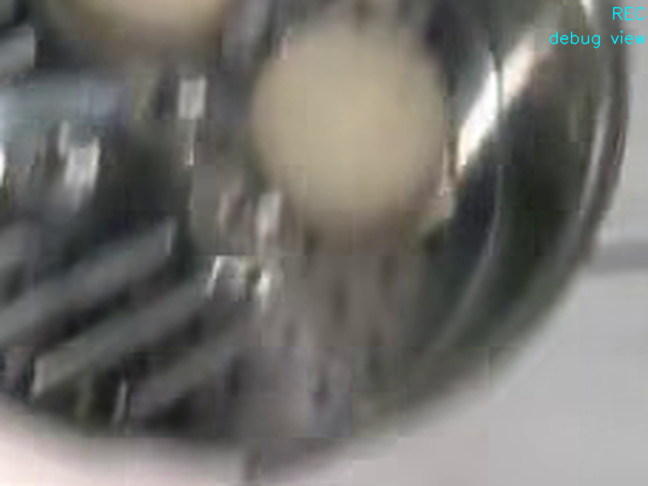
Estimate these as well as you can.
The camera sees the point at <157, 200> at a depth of 35 cm.
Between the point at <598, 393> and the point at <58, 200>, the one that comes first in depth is the point at <58, 200>.
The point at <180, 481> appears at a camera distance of 27 cm.
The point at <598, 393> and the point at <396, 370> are 23 cm apart.
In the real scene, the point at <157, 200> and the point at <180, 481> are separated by 12 cm, point to point.
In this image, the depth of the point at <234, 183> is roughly 37 cm.
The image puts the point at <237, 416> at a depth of 34 cm.
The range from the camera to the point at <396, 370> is 36 cm.
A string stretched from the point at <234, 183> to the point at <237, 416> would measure 9 cm.
